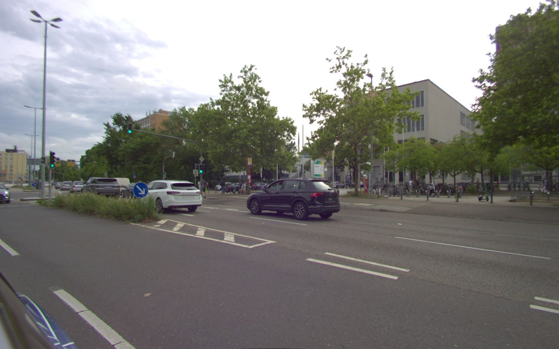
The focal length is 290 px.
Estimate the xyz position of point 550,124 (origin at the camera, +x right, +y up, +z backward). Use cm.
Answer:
(1367, 235, -1443)

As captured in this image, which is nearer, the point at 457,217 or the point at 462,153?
the point at 457,217

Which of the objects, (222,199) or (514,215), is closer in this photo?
(514,215)

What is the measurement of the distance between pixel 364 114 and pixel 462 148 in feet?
59.3

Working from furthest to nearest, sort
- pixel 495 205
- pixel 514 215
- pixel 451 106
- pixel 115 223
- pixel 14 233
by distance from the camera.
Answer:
pixel 451 106, pixel 495 205, pixel 514 215, pixel 115 223, pixel 14 233

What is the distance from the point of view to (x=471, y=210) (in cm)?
1320

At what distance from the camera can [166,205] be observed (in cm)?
1261

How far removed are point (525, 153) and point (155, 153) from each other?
61.4 m

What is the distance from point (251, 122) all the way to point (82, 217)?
777 inches

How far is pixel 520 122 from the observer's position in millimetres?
15175

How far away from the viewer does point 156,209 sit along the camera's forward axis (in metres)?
10.3

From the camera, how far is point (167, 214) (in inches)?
492

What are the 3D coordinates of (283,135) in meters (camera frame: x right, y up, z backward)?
(0.83, 3.85, -30.47)

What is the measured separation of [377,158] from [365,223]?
13081 millimetres

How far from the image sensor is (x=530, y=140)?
18019 mm

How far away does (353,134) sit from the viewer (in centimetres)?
2082

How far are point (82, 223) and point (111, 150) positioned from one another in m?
71.7

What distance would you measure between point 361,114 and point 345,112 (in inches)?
139

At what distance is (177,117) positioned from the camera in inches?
2057

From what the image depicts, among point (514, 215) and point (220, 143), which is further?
point (220, 143)

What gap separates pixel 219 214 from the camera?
1265 centimetres

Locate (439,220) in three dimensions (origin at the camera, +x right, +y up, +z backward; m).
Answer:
(6.19, -1.74, -10.94)

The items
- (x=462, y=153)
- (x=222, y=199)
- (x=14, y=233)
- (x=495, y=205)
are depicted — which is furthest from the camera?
(x=462, y=153)
